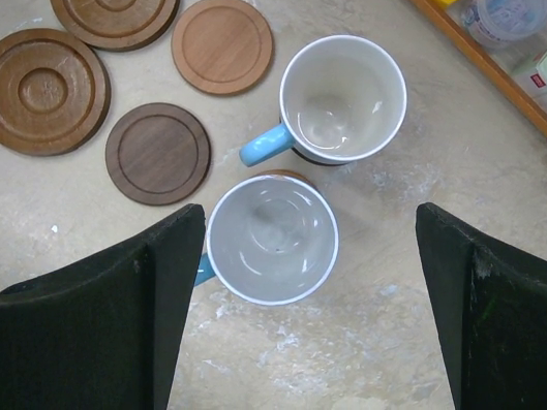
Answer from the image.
1. Before grasping the dark brown grooved wooden coaster at x=42, y=87, does the gripper need to go left? True or false?
true
2. I want to know how far the dark brown grooved wooden coaster at x=42, y=87 is from the camera. (in centimeters) No need to be exact. Tell me briefly.
Looks like 35 cm.
